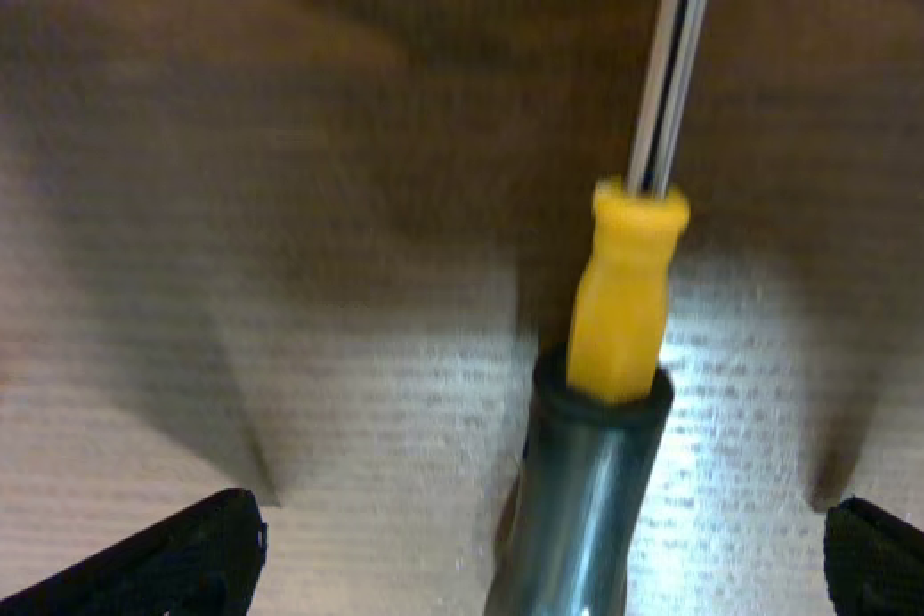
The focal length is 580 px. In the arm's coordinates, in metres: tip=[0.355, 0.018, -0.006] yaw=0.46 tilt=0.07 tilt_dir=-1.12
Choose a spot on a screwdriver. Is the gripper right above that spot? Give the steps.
Screwdriver: at (602, 385)
Where the gripper would land: (540, 525)
Error right in the picture ≈ 0.007 m
Error up in the picture ≈ 0.034 m
Picture right, in the arm's axes = (cos(yaw), sin(yaw)) = (cos(0.46), sin(0.46)) = (0.896, 0.444)
Picture up, in the arm's axes = (-sin(yaw), cos(yaw)) = (-0.444, 0.896)
Move = error right × picture right + error up × picture up = 0.007 × (0.896, 0.444) + 0.034 × (-0.444, 0.896) = (-0.009, 0.034) m
New position = tip + move = (0.355, 0.018) + (-0.009, 0.034) = (0.346, 0.052) m
Distance to move = √((-0.009)² + 0.034²) = 0.035 m
Lined up (within 0.02 m)? 0.035 ≥ 0.02, so no
